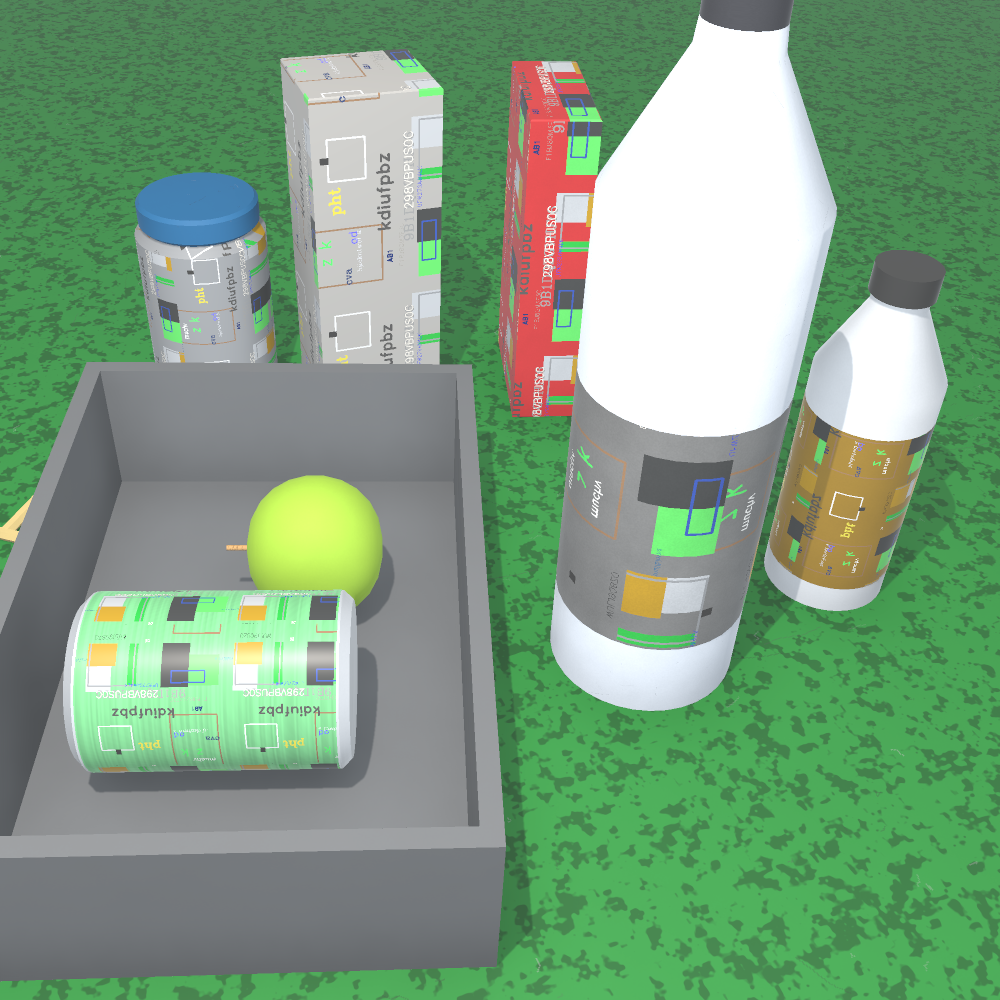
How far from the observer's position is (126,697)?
0.456 m

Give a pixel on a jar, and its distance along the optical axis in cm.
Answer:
[205, 270], 63.5 cm

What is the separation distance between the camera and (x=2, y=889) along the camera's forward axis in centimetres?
39.5

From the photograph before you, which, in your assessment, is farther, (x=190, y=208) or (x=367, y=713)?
(x=190, y=208)

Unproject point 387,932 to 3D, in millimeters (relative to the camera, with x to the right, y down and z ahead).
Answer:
(-40, 155, 424)

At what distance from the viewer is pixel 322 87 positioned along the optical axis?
594mm

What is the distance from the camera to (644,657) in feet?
1.717

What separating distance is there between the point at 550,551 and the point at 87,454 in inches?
9.44

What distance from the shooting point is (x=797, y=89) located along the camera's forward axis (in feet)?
1.321

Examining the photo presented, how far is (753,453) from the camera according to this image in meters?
0.462

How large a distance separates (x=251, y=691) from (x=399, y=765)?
8.4cm

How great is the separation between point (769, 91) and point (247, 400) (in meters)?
0.333

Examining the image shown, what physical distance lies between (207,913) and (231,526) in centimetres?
25.6

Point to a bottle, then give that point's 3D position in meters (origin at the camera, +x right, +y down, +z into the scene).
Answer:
(688, 362), at (0.068, -0.050, 0.428)

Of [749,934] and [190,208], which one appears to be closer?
[749,934]

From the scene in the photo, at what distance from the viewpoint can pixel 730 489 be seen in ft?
1.535

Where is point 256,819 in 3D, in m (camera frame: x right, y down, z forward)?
(-0.100, 0.131, 0.486)

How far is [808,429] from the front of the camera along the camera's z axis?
0.558 meters

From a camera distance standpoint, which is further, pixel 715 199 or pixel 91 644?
pixel 91 644
